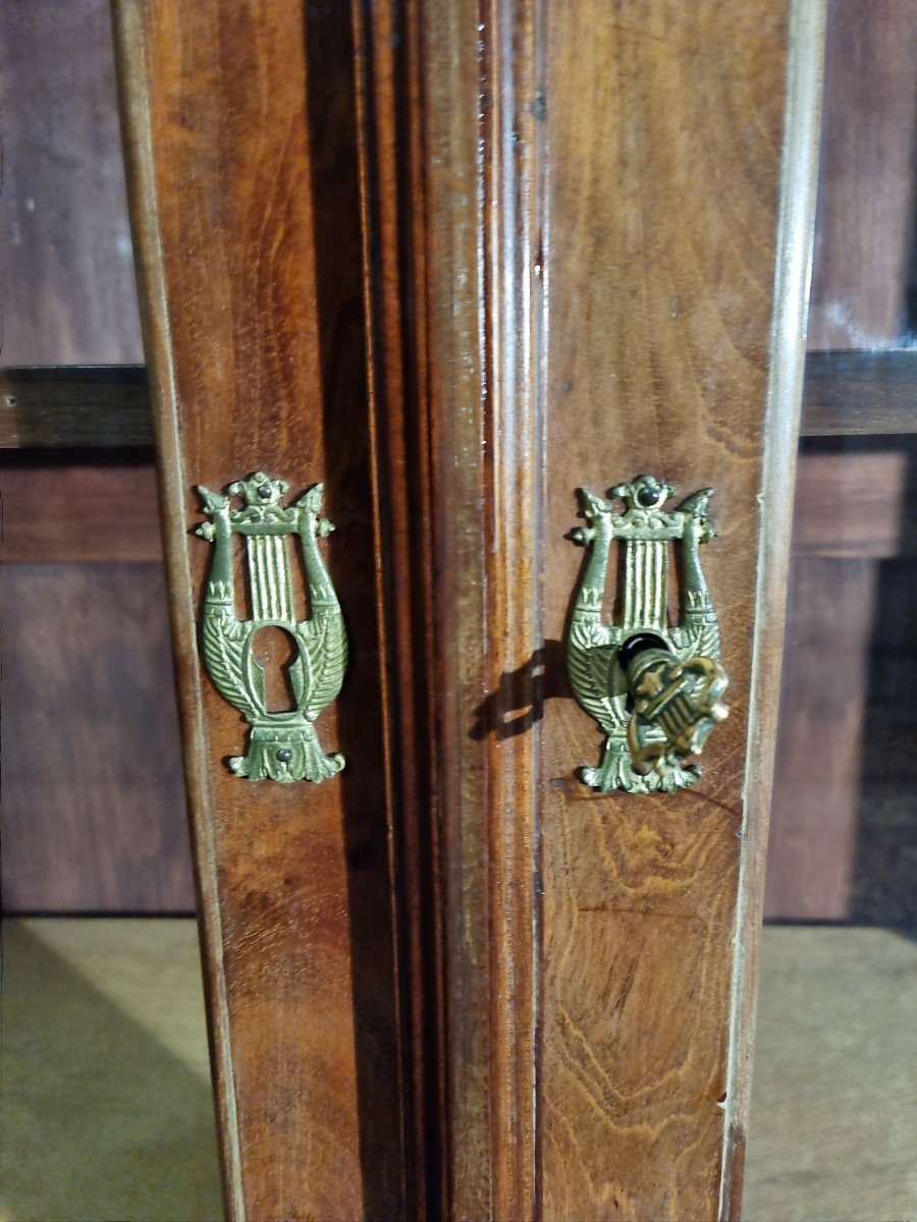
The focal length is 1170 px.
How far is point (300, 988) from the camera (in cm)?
35.5
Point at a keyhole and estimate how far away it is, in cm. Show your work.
Location: (276, 667)
Endpoints: (271, 627), (281, 711)
Span in pixels = √((281 − 271)² + (711 − 627)²) = 85 px
Physical span ≈ 2.4 cm
Depth = focal length × physical span / span in pixels = 1170 × 2.4 / 85 = 33.0 cm
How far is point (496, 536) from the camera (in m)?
0.30
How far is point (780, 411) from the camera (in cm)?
30.3
